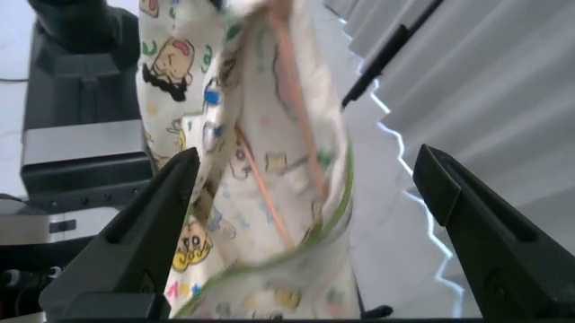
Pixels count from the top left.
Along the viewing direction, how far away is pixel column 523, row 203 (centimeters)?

103.2 cm

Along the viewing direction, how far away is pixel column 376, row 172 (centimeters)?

146.0 cm

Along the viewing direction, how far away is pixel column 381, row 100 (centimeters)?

167.2 cm

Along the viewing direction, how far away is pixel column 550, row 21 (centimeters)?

92.7 cm

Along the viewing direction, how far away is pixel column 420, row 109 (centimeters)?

143.1 cm

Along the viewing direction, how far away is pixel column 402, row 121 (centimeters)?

153.5 cm

